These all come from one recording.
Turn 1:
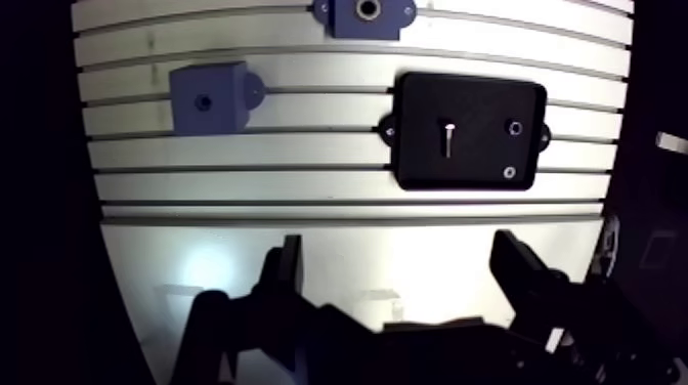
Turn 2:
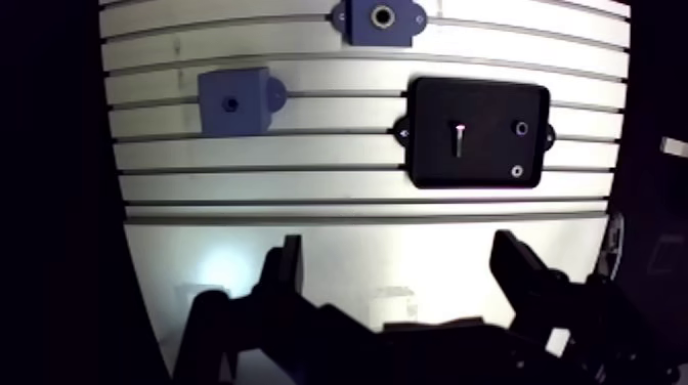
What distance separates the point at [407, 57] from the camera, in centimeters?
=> approx. 48.1 cm
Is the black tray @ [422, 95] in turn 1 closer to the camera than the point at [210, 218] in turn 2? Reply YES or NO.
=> YES
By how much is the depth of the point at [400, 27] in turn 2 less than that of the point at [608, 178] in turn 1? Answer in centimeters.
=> 7.3 cm
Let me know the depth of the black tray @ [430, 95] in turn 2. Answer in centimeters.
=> approx. 48.9 cm
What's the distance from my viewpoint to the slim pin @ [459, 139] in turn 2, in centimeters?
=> approx. 50.1 cm
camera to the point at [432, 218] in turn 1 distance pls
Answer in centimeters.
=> approx. 53.7 cm
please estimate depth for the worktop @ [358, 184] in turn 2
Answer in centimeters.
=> approx. 54.1 cm
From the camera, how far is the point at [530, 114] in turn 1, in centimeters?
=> approx. 47.0 cm
